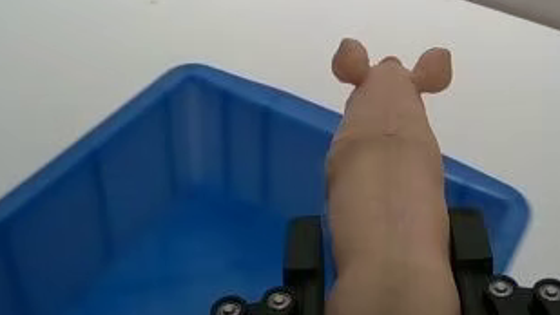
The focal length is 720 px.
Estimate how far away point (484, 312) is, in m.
0.146
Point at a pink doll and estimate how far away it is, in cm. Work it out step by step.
Position in the image: (385, 165)
Edge pixels: (328, 212), (444, 212)
Size in the image = 444 - 328 = 116 px
Real size ≈ 2.6 cm
Depth = focal length * real size / size in the image = 720 * 2.6 / 116 = 16.1 cm
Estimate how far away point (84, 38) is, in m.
0.476
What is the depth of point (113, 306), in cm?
31.1
